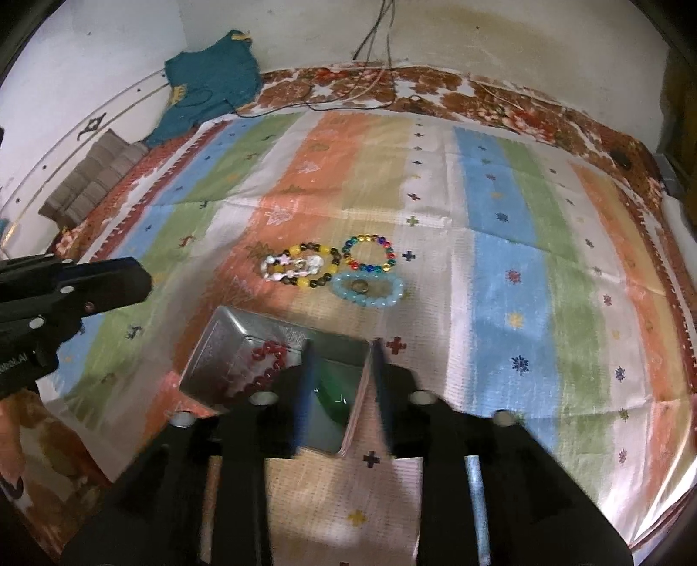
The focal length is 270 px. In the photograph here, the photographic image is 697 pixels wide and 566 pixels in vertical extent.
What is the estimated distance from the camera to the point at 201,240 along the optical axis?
35.5 cm

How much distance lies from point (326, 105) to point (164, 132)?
55.3 cm

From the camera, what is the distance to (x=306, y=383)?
0.09m

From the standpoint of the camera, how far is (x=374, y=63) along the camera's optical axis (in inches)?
28.25

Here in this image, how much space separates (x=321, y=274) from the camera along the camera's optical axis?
31.7cm

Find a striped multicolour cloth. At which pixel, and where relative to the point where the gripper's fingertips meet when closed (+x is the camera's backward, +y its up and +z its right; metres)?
[500,270], offset (-0.167, 0.054, 0.190)

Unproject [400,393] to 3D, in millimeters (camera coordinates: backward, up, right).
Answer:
(-85, -37, 18)

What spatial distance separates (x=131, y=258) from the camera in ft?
0.37

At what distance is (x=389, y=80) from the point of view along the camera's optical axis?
2.222 feet

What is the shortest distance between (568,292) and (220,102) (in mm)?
1036

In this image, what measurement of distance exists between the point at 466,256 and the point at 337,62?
93.4 centimetres

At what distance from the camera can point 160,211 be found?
1.362 feet

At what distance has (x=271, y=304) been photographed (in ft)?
0.97

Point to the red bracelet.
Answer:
[265, 365]

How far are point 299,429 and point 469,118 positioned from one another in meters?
0.78

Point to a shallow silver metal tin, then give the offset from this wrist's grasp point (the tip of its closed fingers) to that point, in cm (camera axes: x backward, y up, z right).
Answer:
(227,348), offset (-10.9, -2.6, -11.9)

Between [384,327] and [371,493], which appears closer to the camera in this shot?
[371,493]

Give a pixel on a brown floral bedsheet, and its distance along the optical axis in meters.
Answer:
(500, 104), 0.585 meters

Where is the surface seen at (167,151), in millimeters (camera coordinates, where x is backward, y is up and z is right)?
(-584, 393, -532)

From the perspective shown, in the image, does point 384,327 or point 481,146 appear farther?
point 481,146

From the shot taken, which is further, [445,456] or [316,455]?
[316,455]
